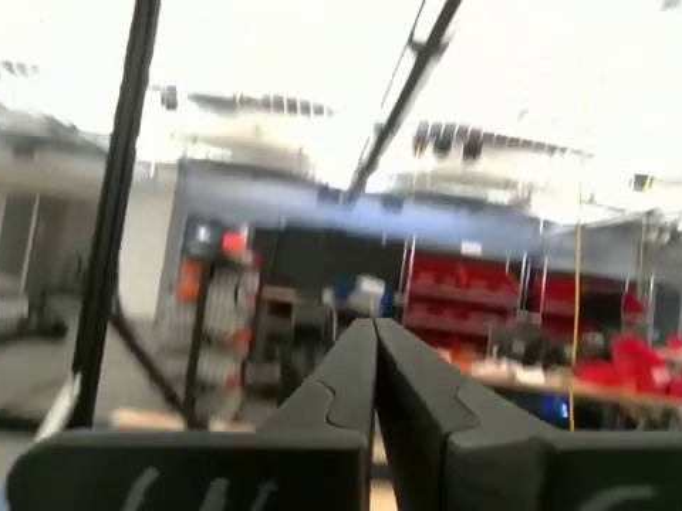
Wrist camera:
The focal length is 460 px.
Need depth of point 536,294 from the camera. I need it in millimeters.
3829 mm

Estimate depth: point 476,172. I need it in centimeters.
410.0 cm

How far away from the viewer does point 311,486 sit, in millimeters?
36 mm

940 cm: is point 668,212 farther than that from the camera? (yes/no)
No

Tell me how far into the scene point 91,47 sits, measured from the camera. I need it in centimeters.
328.1 cm

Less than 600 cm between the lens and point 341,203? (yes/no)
Yes

